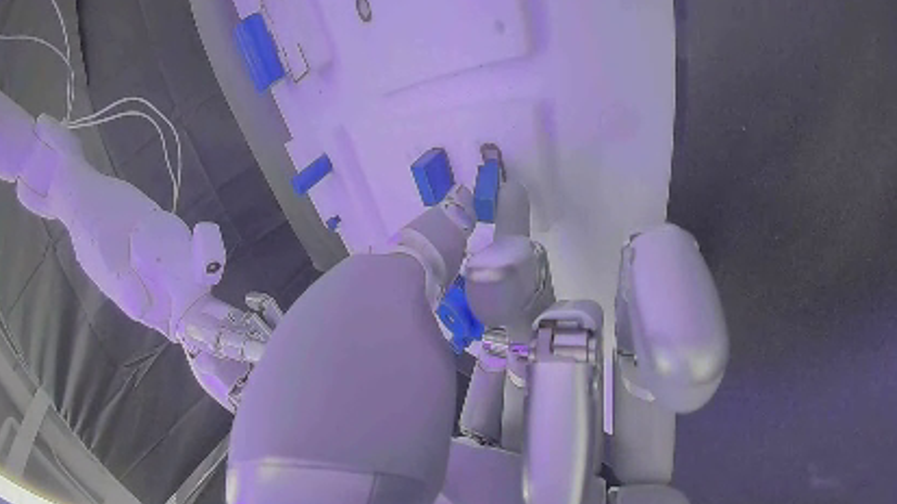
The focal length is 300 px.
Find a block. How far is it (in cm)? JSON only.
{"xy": [431, 177], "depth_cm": 15.0}
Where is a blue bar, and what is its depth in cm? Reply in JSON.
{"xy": [313, 177], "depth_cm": 24.3}
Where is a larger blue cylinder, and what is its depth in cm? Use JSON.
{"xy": [259, 51], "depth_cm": 20.7}
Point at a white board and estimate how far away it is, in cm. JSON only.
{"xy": [489, 14], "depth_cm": 9.3}
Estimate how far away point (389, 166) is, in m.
0.208
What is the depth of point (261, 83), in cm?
22.2
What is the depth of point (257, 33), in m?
0.200
